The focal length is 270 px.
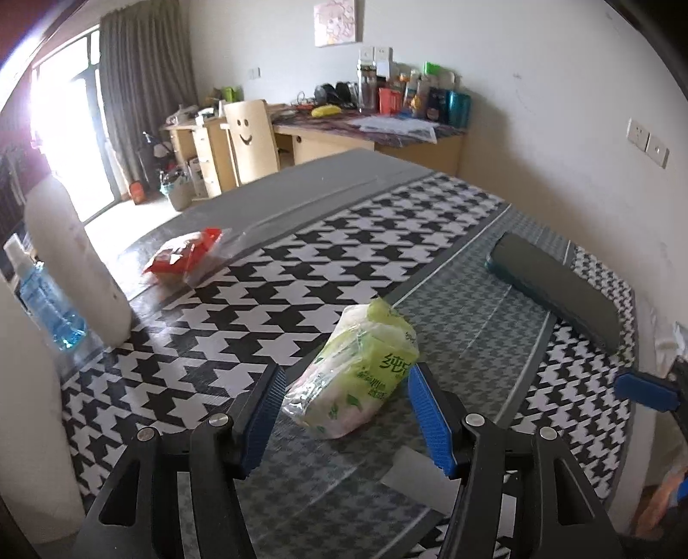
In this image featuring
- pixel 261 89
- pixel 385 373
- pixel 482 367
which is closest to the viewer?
pixel 385 373

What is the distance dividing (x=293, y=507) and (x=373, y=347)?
0.093 metres

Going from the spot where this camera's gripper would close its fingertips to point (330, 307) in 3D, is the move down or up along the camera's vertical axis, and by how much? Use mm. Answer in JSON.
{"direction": "up", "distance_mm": 29}

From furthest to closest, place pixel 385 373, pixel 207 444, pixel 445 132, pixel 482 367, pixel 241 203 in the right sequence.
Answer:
pixel 445 132 → pixel 241 203 → pixel 482 367 → pixel 385 373 → pixel 207 444

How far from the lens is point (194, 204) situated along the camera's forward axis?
6.293ft

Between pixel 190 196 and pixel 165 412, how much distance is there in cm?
239.2

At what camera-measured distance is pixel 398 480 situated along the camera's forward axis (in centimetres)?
10.3

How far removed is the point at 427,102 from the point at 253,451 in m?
1.108

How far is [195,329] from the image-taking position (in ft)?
0.564

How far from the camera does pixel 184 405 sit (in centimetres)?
13.2

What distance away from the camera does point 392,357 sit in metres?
0.131

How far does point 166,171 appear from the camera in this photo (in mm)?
2013

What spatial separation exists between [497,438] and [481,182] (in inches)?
43.25

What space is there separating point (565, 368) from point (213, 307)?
275mm

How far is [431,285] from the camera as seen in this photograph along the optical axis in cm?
20.1

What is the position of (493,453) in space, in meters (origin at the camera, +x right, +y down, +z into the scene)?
(0.041, 0.043, 0.057)

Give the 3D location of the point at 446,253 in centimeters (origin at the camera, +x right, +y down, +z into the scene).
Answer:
(9.2, -4.2, 22.9)

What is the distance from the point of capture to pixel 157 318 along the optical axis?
0.583 ft

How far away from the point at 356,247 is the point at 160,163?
9.706 feet

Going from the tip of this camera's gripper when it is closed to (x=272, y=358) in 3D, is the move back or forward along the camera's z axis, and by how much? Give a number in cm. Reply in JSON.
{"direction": "forward", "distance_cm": 2.8}

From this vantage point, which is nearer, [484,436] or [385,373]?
[484,436]

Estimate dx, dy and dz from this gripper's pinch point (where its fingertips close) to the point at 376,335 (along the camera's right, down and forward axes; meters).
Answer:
(0.016, -0.017, 0.004)

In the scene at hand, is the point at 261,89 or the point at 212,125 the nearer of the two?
the point at 212,125

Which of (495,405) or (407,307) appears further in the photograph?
(407,307)

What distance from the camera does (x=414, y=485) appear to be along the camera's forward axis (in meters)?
0.100

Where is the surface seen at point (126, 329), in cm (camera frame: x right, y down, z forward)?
(-18.0, 2.4, 16.1)

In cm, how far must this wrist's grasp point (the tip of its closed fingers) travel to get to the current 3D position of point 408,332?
4.0
